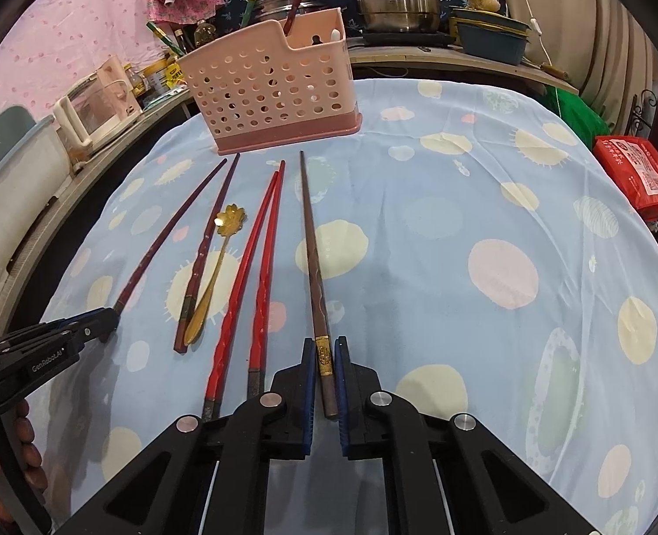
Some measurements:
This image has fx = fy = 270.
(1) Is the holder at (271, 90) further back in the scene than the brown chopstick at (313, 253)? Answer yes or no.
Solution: yes
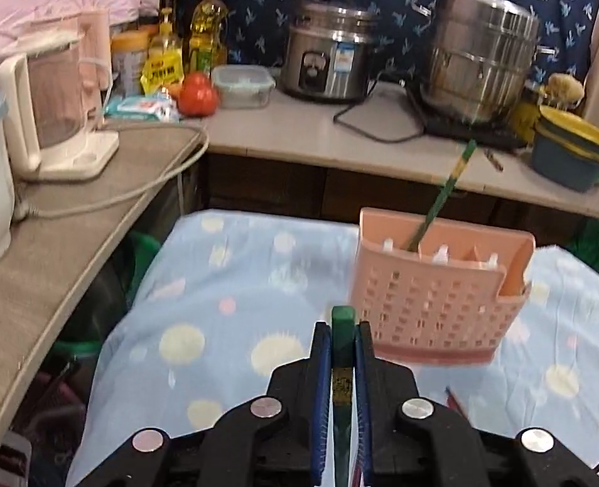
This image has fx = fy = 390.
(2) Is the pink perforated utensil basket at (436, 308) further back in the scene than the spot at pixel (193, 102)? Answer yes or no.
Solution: no
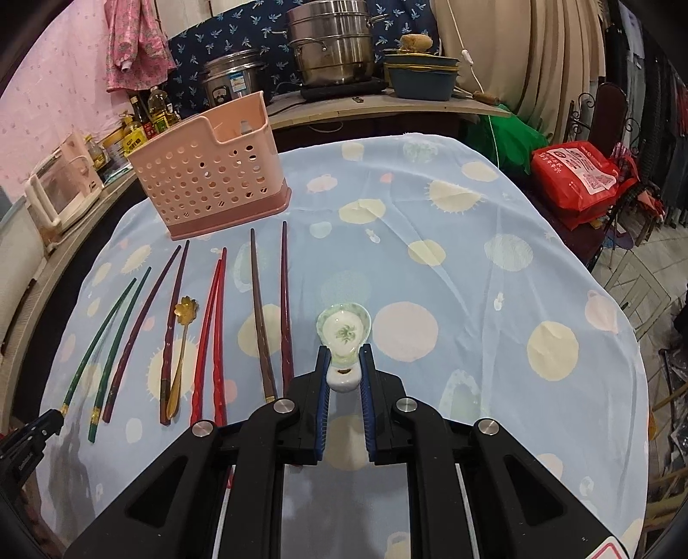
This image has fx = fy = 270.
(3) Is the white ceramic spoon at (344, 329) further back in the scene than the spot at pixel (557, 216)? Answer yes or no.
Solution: no
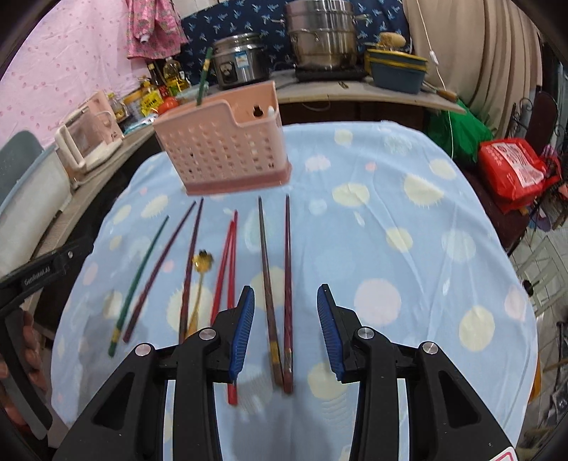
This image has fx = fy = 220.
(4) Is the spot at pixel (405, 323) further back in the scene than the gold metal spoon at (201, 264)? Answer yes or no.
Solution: no
